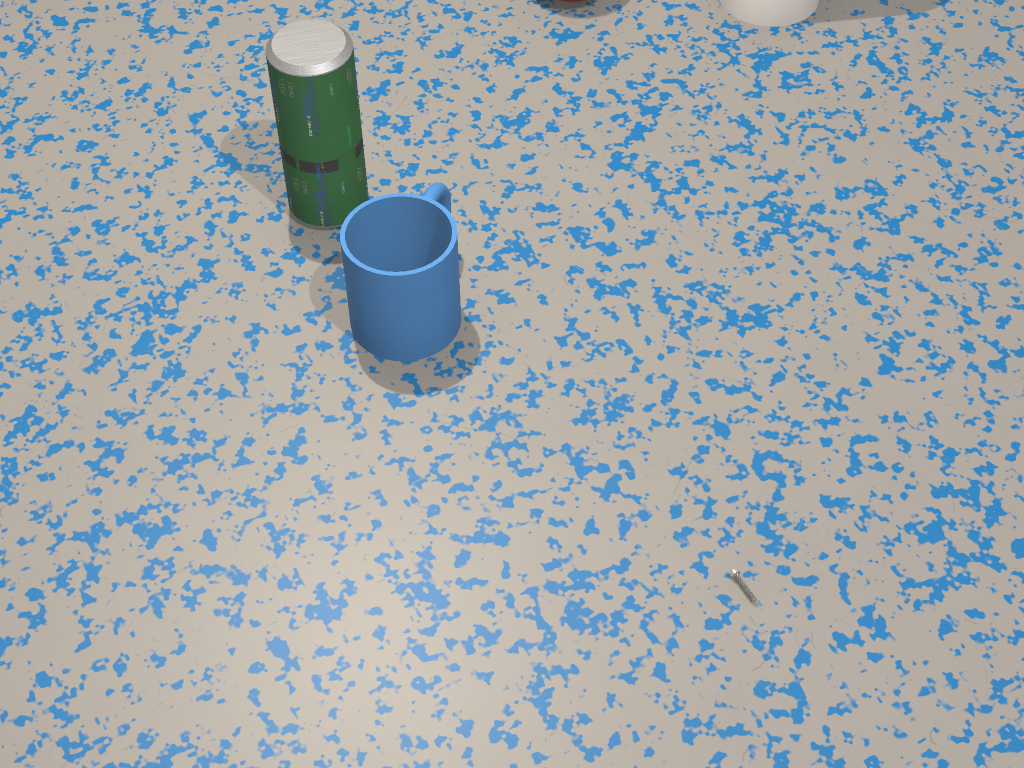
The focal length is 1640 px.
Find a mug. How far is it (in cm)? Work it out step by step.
Position in the image: (404, 299)
Endpoints: (393, 193), (413, 359)
Apparent size = √((413 − 393)² + (359 − 193)²) = 167 px
Physical size ≈ 10.2 cm
Distance = focal length × physical size / apparent size = 1640 × 10.2 / 167 = 100.2 cm
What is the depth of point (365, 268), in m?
0.948
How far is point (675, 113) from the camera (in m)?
1.149
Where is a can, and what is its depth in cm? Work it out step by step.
Position in the image: (318, 120)
Endpoints: (306, 20), (328, 227)
Apparent size = √((328 − 306)² + (227 − 20)²) = 208 px
Physical size ≈ 13.8 cm
Distance = focal length × physical size / apparent size = 1640 × 13.8 / 208 = 108.8 cm
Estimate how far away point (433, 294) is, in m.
0.966
